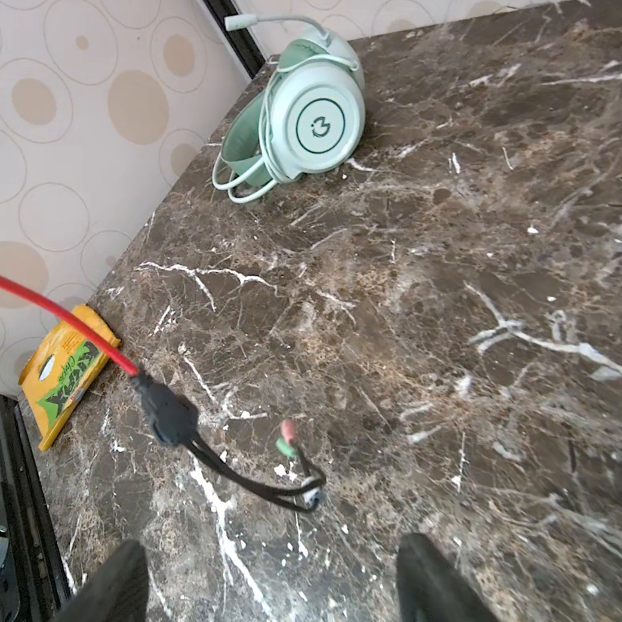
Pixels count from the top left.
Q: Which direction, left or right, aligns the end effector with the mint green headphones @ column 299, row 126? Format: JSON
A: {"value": "right"}
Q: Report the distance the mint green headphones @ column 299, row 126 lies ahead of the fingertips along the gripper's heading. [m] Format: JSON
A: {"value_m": 0.396}
